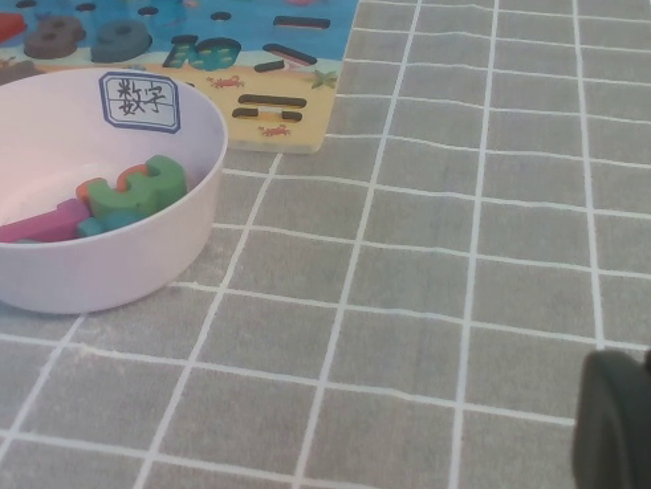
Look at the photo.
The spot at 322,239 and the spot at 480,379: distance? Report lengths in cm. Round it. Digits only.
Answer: 9
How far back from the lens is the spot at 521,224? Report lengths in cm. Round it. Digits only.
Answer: 34
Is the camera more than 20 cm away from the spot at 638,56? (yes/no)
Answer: Yes
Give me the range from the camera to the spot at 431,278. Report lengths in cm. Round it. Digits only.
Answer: 32
